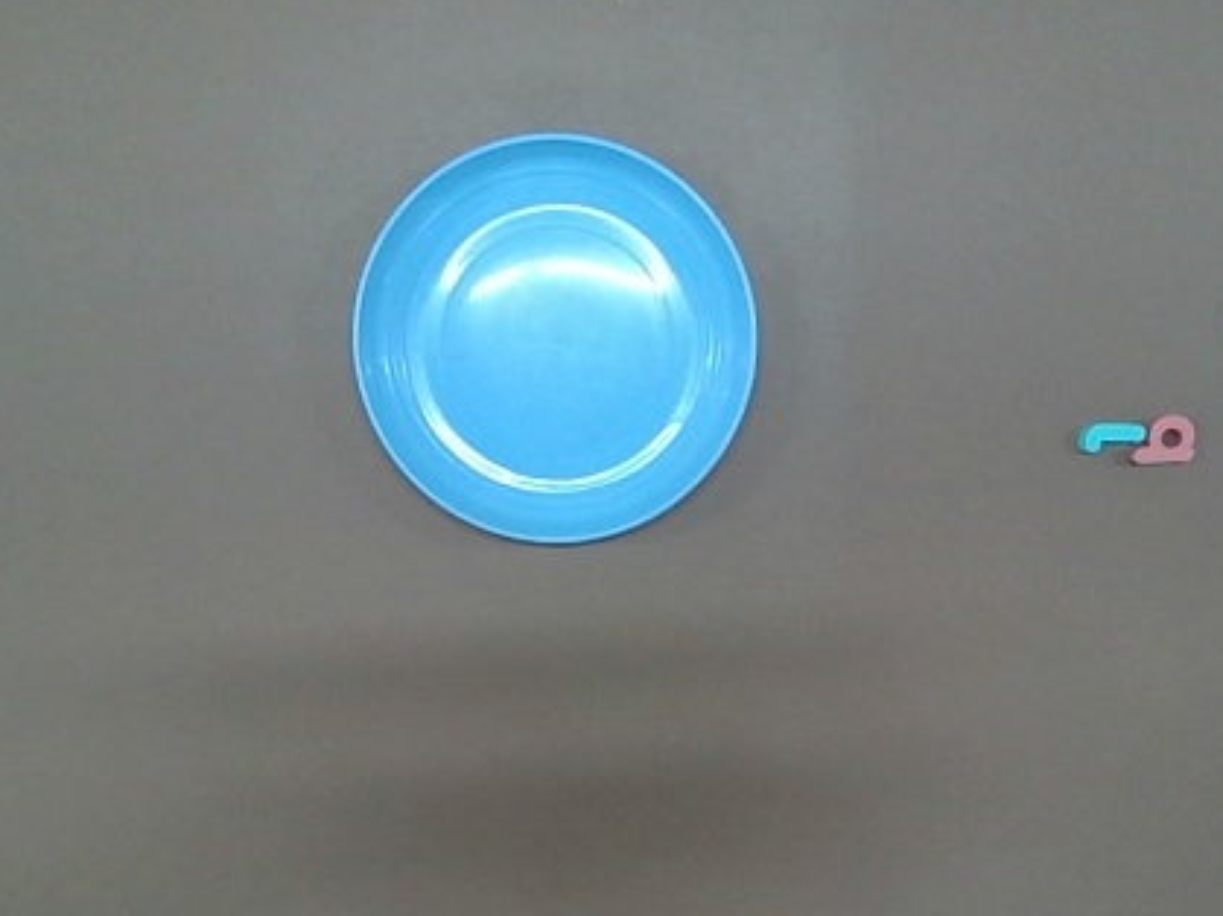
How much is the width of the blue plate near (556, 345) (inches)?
Roughly 7.8 in.

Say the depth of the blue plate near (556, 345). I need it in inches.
Roughly 22.6 in.

